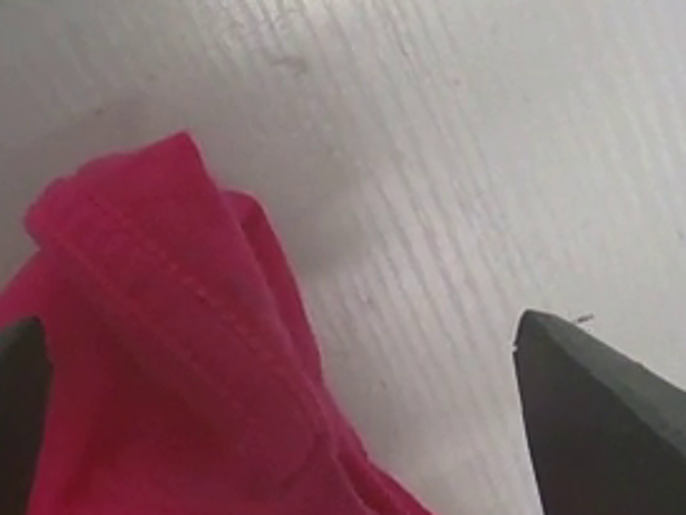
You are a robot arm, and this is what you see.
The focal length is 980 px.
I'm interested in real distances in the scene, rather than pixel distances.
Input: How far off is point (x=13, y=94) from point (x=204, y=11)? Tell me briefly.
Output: I'd say 0.039 m.
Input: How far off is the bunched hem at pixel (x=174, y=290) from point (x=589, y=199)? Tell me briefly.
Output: I'd say 0.094 m.
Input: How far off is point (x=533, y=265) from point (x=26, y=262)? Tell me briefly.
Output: I'd say 0.102 m.
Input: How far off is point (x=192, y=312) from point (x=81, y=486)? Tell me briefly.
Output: I'd say 0.048 m.
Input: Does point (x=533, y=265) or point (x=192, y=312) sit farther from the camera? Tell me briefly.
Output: Point (x=533, y=265) is further.
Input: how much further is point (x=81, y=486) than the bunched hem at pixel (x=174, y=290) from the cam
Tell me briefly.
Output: Point (x=81, y=486) sits 0.025 m further back.
